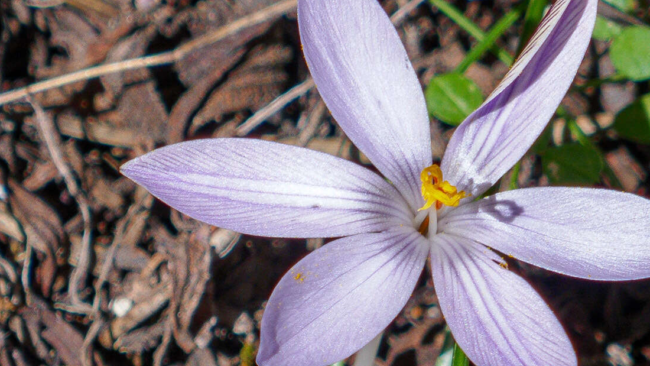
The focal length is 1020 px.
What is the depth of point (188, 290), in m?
0.128
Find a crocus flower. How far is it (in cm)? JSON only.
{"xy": [425, 197], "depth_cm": 10.9}
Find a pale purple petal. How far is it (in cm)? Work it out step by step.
Location: (268, 187)
Endpoints: (123, 167), (406, 208)
Size in pixels = sqrt((406 - 123)^2 + (208 - 167)^2) = 286 px
Physical size: about 2.9 cm
Depth = focal length * physical size / size in pixels = 1020 * 2.9 / 286 = 10.3 cm
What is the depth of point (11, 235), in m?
0.133
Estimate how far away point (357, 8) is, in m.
0.106
